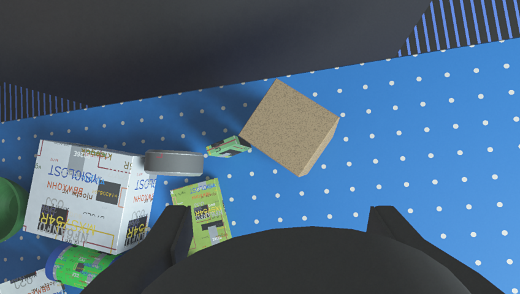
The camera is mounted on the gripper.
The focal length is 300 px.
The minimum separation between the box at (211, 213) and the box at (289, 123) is 0.096 meters.
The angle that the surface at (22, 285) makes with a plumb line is 0 deg.
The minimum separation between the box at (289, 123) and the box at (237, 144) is 0.026 meters.
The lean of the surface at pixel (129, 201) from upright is 0 deg.
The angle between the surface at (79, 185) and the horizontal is 0 deg.
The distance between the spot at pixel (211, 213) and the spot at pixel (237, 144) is 0.131 meters.
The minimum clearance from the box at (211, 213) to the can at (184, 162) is 0.011 meters.
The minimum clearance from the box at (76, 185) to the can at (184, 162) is 0.007 meters.
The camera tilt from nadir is 12 deg.
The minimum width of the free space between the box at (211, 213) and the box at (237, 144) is 0.036 meters.
